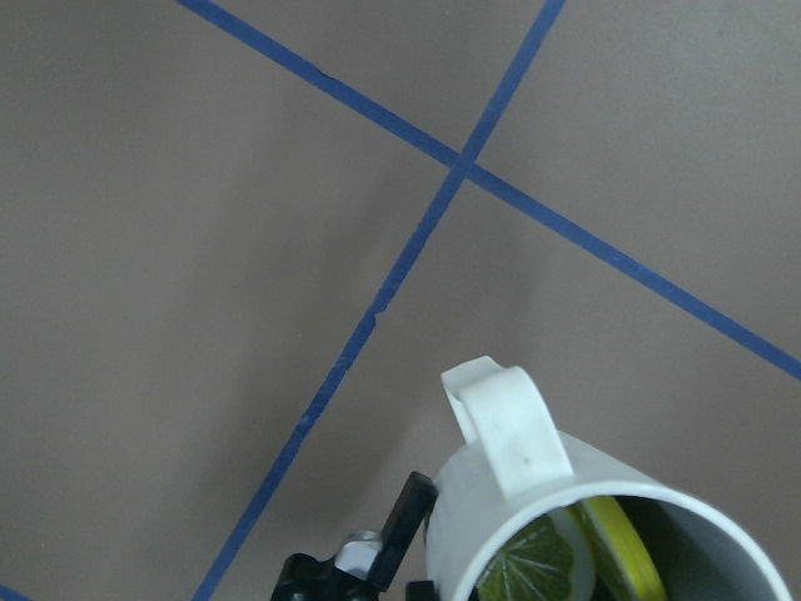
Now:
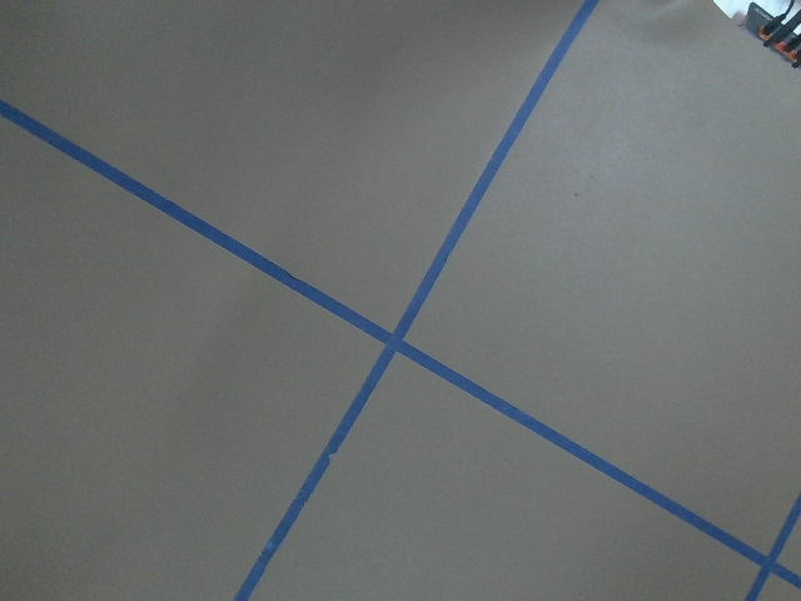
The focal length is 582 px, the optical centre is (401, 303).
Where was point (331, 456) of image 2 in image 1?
[377, 315]
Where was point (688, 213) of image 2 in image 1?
out of view
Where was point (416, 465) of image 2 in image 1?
[488, 330]
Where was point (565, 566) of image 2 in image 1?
[683, 467]
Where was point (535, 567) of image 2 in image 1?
[642, 466]
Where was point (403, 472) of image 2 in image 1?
[472, 339]
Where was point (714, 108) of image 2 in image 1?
out of view
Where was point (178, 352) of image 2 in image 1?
[181, 178]
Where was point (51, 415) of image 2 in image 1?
[39, 255]
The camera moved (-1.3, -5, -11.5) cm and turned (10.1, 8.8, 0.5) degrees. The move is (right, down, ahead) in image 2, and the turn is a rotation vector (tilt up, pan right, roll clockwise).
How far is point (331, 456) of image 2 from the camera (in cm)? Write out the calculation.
Match in image 1: (377, 315)
Lens distortion: small
Without the rotation = (377, 315) rotated by (-10.1, -8.8, -0.5) degrees = (285, 421)
Disparity in x = 285 - 331 = -46 px
Pixels from centre = 285 - 401 = -116 px
Depth = (focal length · move right - pixels from centre · move ahead) / disparity = (582 · (-1.3) - (-116) · (-11.5)) / (-46) = (-756.6 - 1334) / (-46) = -2090.6 / (-46) = 45.4 cm
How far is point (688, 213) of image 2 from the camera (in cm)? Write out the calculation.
Match in image 1: out of view, so can't triangulate
Depth ≈ 51.0 cm
